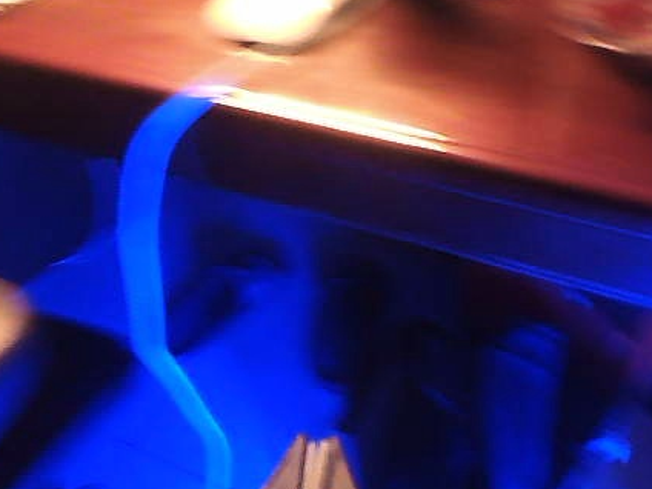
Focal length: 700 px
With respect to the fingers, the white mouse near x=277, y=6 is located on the left.
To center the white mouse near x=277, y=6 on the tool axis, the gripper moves 6 cm left and 4 cm down.
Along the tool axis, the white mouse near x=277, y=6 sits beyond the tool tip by 37 cm.
